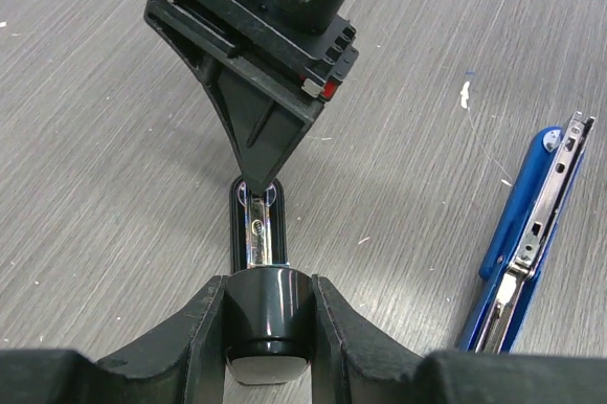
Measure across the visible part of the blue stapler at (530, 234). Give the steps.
True size ≈ 3.8 cm
Endpoints: (499, 223), (551, 242)
Apparent size = √((551 − 499)² + (242 − 223)²) = 55 px
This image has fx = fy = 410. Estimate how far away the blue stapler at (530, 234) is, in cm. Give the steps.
Distance from the camera = focal length × true size / apparent size = 410 × 3.8 / 55 = 28.3 cm
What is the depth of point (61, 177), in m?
0.335
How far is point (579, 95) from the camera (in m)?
0.350
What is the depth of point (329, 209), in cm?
31.3
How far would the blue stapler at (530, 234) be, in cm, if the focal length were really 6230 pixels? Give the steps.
Distance from the camera = focal length × true size / apparent size = 6230 × 3.8 / 55 = 430.4 cm
